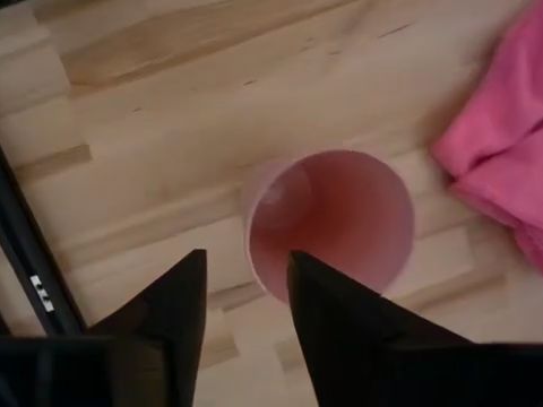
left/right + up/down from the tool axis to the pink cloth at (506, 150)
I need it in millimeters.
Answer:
192 mm to the right, then 6 mm up
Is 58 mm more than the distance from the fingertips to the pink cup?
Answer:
no
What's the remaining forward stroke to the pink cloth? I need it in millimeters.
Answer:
approximately 158 mm
